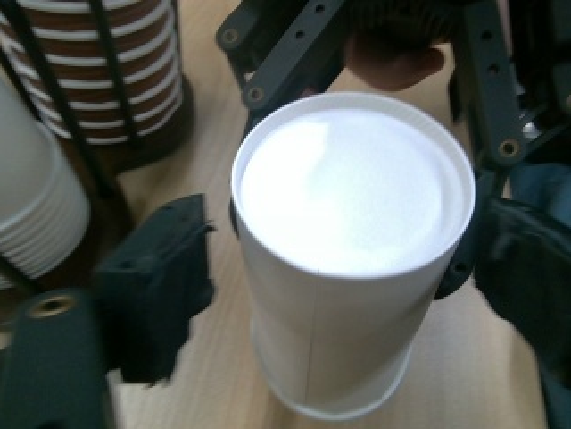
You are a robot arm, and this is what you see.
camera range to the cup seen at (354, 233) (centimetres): 7.5
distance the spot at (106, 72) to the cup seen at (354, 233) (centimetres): 17.6
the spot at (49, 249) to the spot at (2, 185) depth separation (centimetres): 3.4
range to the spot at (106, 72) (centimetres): 19.8
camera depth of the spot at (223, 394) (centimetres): 18.8
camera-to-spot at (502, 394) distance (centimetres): 20.0
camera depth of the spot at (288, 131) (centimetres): 9.1
